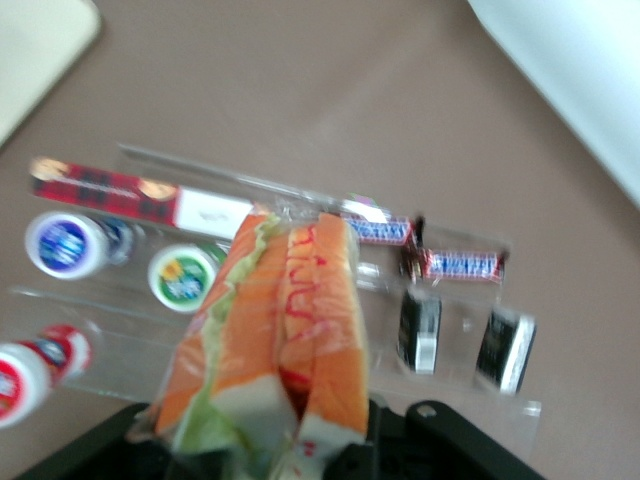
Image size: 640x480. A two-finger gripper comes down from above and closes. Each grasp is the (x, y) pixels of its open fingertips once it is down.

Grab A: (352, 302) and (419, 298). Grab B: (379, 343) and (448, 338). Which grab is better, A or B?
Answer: B

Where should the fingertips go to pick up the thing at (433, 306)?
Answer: [[383, 329], [449, 325]]

